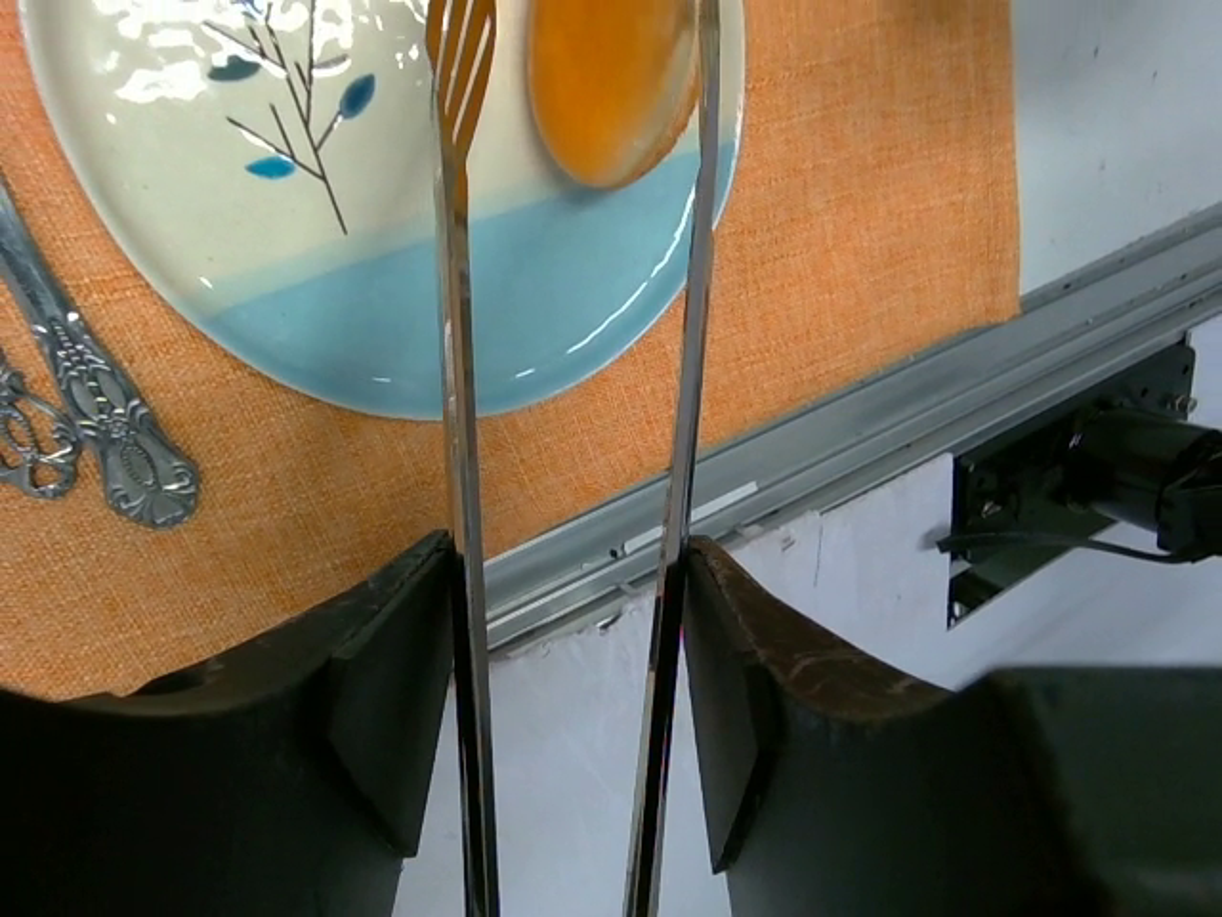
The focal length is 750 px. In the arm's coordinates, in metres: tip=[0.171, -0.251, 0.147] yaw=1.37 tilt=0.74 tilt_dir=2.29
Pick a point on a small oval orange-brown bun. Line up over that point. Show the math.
Small oval orange-brown bun: at (613, 85)
Going straight down, the gripper lands at: (411, 418)
Error right in the picture ≈ 0.053 m
Error up in the picture ≈ 0.097 m
Picture right, in the arm's axes = (cos(yaw), sin(yaw)) = (cos(1.37), sin(1.37)) = (0.199, 0.980)
Picture up, in the arm's axes = (-sin(yaw), cos(yaw)) = (-0.980, 0.199)
Move = error right × picture right + error up × picture up = 0.053 × (0.199, 0.980) + 0.097 × (-0.980, 0.199) = (-0.085, 0.071) m
Goal = tip + move = (0.171, -0.251) + (-0.085, 0.071) = (0.086, -0.180) m
Distance to move = √((-0.085)² + 0.071²) = 0.111 m
Lined up to begin with (within 0.02 m)? 0.111 ≥ 0.02, so no
